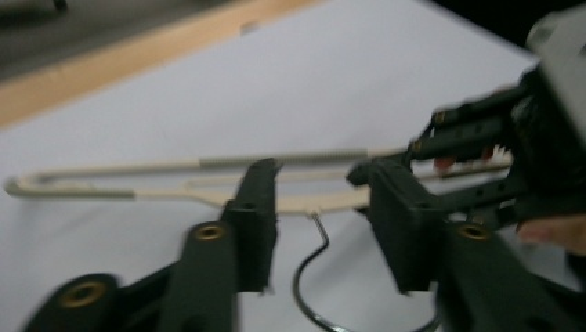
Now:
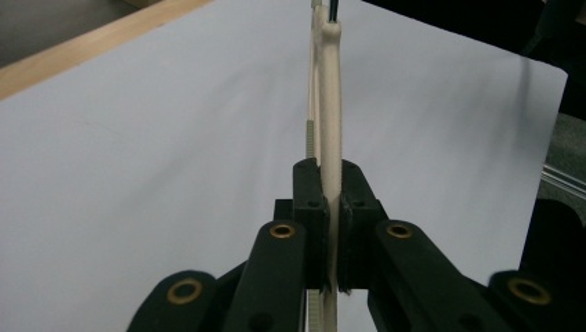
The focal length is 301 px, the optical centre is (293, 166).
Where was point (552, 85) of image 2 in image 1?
out of view
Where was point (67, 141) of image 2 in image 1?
[145, 155]
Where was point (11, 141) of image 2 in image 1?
[92, 145]
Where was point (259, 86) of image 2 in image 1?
[353, 119]
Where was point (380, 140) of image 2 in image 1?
hidden
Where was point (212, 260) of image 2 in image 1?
out of view
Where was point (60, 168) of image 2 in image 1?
[136, 186]
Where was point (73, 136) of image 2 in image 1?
[153, 149]
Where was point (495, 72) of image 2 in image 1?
out of view
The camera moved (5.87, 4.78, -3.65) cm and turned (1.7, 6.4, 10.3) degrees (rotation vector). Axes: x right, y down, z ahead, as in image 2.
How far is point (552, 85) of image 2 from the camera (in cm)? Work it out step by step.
Match in image 1: out of view, so can't triangulate
Estimated depth ≈ 38.5 cm
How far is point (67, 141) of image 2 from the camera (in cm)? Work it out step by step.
Match in image 1: (145, 155)
Lens distortion: small
Corrected for the turn = (145, 155) rotated by (-1.7, -6.4, -10.3) degrees = (102, 195)
Disparity in y = 195 - 141 = 54 px
Pixels from centre = 195 - 166 = 29 px
Depth = (focal length · move down - pixels from centre · move ahead) / disparity = (301 · 4.78 - 29 · (-3.65)) / 54 = (1438.78 - (-105.85)) / 54 = 1544.63 / 54 = 28.6 cm
